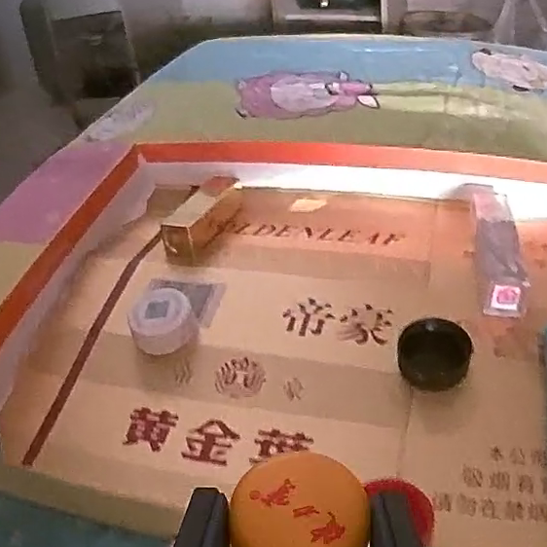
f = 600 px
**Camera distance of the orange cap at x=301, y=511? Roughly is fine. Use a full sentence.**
Looking through the camera, the orange cap at x=301, y=511 is about 12 cm away.

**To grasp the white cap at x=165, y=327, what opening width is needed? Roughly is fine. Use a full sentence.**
The white cap at x=165, y=327 has a width of 3 cm.

